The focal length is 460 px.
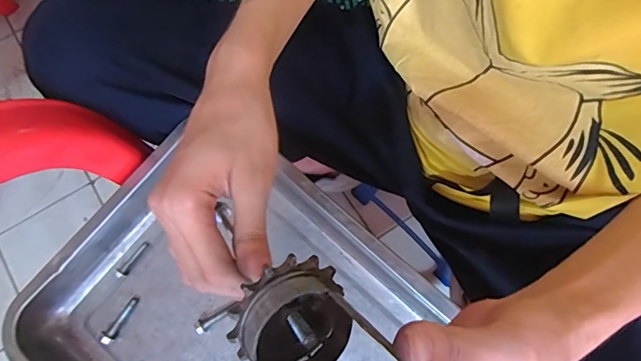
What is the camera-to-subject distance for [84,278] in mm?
454

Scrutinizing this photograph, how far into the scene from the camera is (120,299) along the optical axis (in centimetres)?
45.9

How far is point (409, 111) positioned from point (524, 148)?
0.137 metres

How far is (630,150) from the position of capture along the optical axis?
0.933ft

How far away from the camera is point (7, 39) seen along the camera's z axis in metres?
1.055

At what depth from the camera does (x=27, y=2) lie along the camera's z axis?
1.077m

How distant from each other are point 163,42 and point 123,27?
3.4cm

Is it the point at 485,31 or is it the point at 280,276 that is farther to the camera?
the point at 485,31

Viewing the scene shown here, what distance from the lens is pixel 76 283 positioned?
0.452m

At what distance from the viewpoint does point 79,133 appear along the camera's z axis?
38.8cm

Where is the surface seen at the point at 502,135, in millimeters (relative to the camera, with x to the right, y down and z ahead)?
(145, -35, 352)

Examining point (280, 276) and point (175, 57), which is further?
point (175, 57)

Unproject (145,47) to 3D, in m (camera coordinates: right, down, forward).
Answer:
(-0.151, -0.116, 0.406)

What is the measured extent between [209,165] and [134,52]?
0.208 m

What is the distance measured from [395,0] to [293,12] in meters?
0.115

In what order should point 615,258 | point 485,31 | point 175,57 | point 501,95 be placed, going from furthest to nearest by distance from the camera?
point 175,57
point 501,95
point 485,31
point 615,258

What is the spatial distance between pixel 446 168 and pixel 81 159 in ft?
1.099

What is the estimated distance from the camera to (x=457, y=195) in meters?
0.443

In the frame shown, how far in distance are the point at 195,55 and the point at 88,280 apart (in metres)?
0.242

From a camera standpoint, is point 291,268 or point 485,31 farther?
point 485,31

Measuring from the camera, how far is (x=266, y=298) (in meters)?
0.196

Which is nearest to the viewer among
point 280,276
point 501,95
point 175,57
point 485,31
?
point 280,276

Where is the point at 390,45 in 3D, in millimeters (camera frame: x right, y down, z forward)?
(67, -128, 427)
